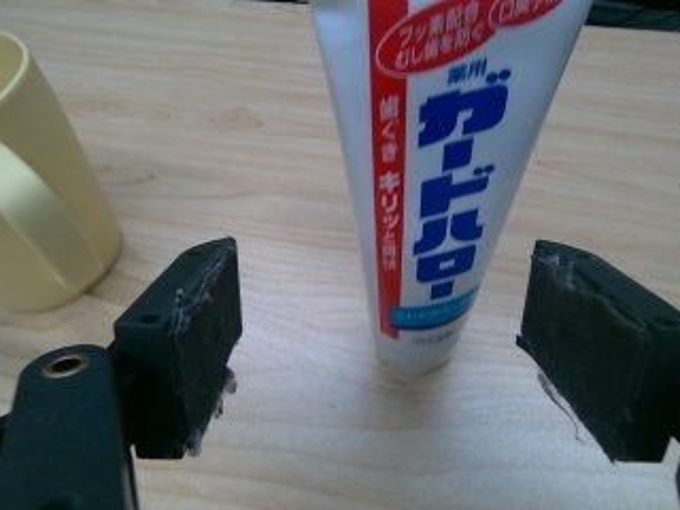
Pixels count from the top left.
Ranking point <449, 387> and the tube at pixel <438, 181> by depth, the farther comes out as point <449, 387>.
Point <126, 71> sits 14 in from the camera.
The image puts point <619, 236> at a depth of 9 in.
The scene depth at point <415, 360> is 7 in.
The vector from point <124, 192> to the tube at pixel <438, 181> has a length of 9 in.
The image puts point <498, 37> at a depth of 4 in.
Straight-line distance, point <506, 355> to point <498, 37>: 6 in.
